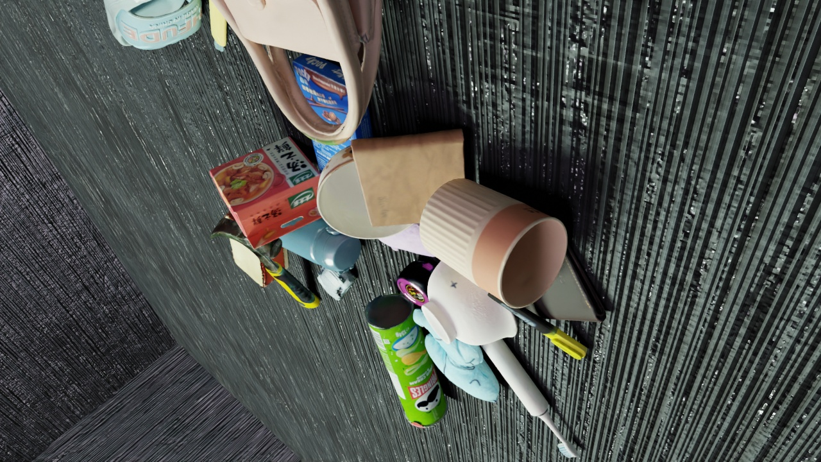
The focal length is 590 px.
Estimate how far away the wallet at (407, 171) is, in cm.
56.1
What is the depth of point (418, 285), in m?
0.701
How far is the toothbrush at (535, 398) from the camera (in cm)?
71.7
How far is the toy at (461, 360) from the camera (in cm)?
75.9
